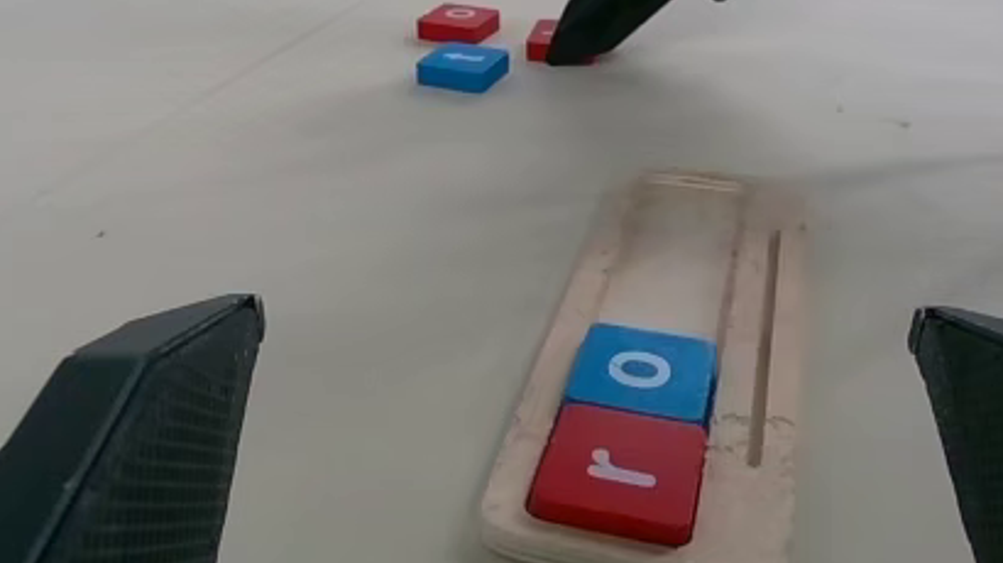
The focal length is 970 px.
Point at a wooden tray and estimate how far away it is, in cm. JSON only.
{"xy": [693, 255], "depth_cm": 29.7}
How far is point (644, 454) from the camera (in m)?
0.209
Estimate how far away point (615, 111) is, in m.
0.416
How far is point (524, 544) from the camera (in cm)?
19.8
